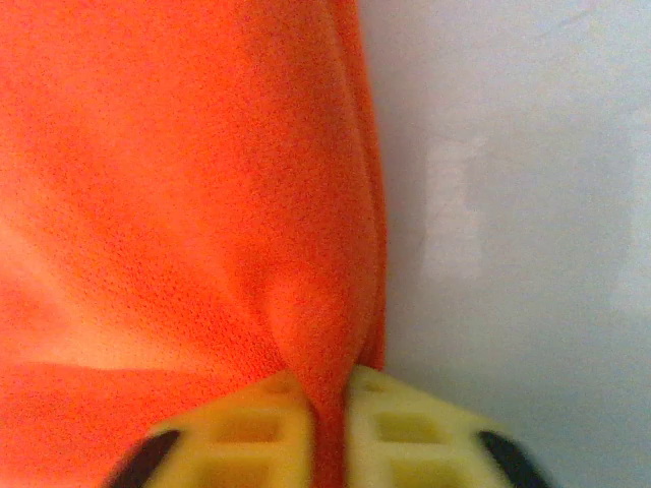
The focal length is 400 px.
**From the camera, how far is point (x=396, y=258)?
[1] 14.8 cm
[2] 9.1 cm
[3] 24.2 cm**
[2]

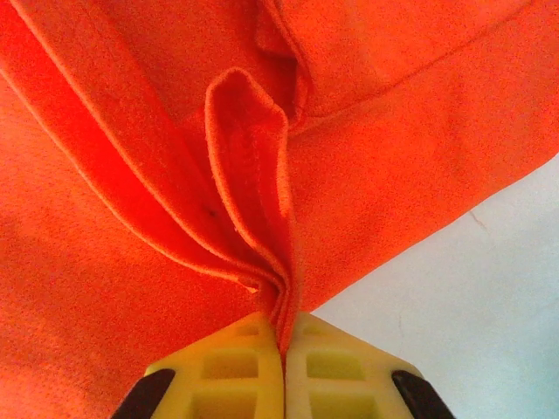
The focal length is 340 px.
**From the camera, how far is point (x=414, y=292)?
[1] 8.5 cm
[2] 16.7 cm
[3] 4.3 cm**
[2]

